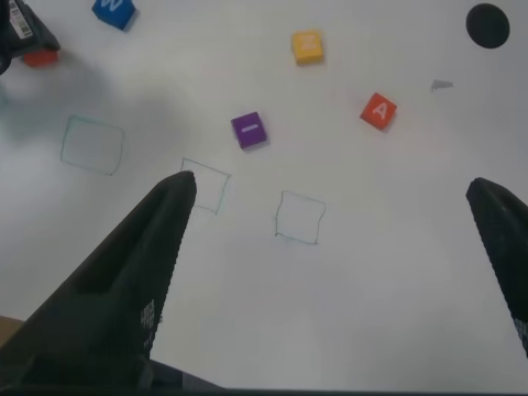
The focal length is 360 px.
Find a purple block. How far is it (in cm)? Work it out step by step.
Pixel: (248, 127)
Edges: (244, 116), (254, 144)
Size in the image = √((254 − 244)² + (144 − 116)²) = 30 px
Real size ≈ 3.1 cm
Distance from the camera = focal length × real size ÷ size in the image = 360 × 3.1 ÷ 30 = 37.2 cm
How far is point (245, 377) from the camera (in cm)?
37.0
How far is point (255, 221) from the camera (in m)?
0.39
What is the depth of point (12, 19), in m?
0.28
